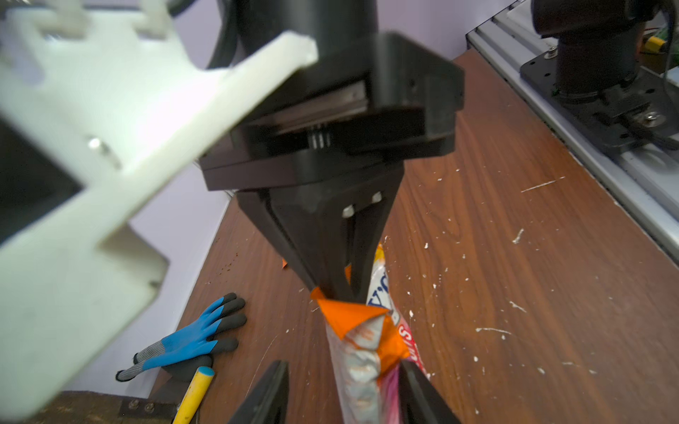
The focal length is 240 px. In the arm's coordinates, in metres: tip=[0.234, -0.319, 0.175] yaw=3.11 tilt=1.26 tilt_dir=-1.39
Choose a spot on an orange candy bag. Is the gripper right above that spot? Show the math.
Orange candy bag: at (362, 359)
Going straight down, the gripper lands at: (339, 360)
Error right in the picture ≈ 0.006 m
Error up in the picture ≈ 0.001 m
Picture right, in the arm's axes = (cos(yaw), sin(yaw)) = (cos(3.11), sin(3.11)) = (-1.000, 0.032)
Picture up, in the arm's axes = (-sin(yaw), cos(yaw)) = (-0.032, -1.000)
Move = error right × picture right + error up × picture up = 0.006 × (-1.000, 0.032) + 0.001 × (-0.032, -1.000) = (-0.006, -0.001) m
New position = tip + move = (0.234, -0.319) + (-0.006, -0.001) = (0.228, -0.320) m
Distance to move = √((-0.006)² + (-0.001)²) = 0.006 m
Lined up (within 0.02 m)? 0.006 < 0.02, so yes
